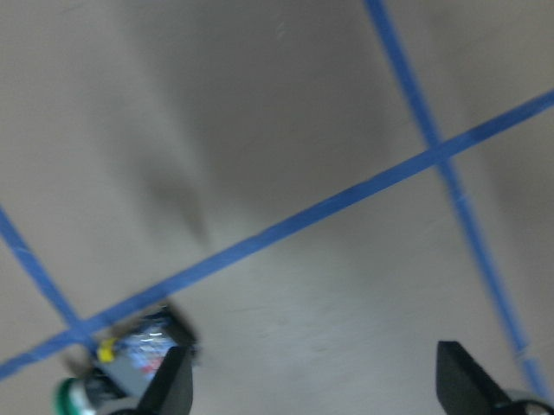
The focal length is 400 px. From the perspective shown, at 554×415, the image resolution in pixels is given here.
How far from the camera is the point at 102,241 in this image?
198 millimetres

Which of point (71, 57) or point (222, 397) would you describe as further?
point (222, 397)

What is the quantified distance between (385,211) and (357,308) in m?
0.053

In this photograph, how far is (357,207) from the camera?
0.202 m

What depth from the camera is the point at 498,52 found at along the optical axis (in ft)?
0.626

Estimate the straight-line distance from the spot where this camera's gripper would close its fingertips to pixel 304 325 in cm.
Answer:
5.1

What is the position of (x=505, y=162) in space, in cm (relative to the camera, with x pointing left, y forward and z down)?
(-11.4, 20.1, -2.4)

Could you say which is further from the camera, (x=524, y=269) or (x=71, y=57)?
(x=524, y=269)

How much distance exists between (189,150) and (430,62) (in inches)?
4.81

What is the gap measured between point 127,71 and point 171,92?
0.072ft

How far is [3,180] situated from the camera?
0.190m

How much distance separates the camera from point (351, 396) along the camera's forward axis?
0.220m

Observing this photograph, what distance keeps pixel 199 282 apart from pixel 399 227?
105 millimetres

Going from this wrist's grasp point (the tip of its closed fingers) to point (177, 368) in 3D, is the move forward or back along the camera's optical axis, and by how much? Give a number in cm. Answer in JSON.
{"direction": "back", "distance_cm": 3.1}

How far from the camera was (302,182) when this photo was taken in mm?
199

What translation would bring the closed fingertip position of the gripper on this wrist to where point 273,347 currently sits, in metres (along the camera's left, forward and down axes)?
(0.015, 0.052, 0.016)

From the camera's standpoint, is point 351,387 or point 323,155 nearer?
point 323,155

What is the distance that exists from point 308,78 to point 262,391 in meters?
0.164

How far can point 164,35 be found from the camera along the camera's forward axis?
183 mm

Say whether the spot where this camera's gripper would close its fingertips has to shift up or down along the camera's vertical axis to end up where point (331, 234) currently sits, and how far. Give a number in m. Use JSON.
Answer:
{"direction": "up", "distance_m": 0.044}

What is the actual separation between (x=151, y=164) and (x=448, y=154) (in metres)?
0.145

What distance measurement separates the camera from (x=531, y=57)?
19.2cm

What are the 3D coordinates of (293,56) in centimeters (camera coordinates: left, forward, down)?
(-0.6, 18.8, -7.1)

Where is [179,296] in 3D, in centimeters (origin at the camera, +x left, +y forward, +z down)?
(5.1, 20.4, 4.5)

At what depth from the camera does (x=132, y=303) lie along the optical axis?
0.667 feet
